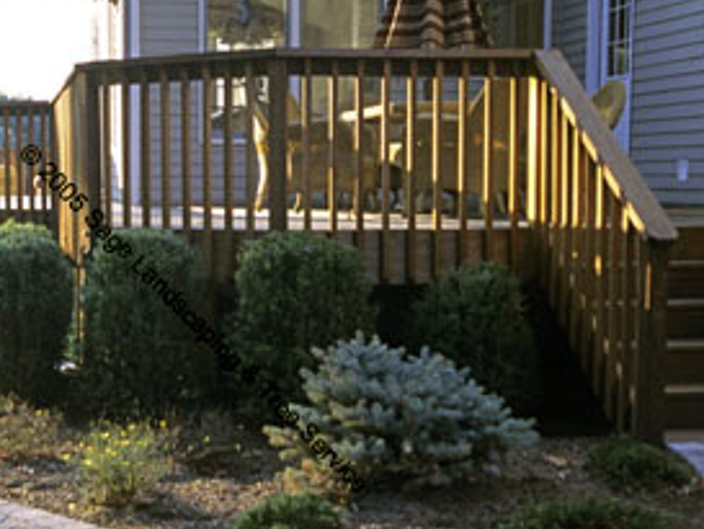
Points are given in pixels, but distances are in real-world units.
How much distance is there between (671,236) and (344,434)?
1821 millimetres

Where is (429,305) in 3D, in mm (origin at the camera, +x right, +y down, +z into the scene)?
(416, 231, 6766)

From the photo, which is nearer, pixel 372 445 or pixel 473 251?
pixel 372 445

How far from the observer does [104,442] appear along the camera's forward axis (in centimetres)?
559

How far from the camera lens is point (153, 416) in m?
6.46

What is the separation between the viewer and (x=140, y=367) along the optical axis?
646cm

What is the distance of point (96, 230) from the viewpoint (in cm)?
678

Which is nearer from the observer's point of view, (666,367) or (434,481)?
(434,481)

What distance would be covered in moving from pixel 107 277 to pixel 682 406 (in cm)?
306

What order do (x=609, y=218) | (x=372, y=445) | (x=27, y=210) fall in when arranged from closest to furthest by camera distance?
(x=372, y=445)
(x=609, y=218)
(x=27, y=210)

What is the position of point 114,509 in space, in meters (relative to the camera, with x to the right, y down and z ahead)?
(-1.03, 1.07, 5.14)

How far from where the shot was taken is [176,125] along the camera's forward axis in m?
11.2

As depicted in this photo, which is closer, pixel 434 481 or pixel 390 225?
pixel 434 481

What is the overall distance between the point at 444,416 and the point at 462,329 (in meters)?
1.47

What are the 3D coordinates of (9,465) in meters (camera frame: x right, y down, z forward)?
(-1.74, 1.02, 5.95)

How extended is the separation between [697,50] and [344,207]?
11.6 ft

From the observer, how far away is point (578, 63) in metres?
12.7

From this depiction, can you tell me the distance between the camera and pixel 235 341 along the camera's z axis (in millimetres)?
6325

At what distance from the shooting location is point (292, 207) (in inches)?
338

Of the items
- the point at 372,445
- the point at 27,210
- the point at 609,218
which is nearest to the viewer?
the point at 372,445

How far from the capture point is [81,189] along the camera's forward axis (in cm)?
715

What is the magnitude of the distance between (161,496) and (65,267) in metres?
2.31

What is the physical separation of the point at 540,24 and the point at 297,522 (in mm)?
9361
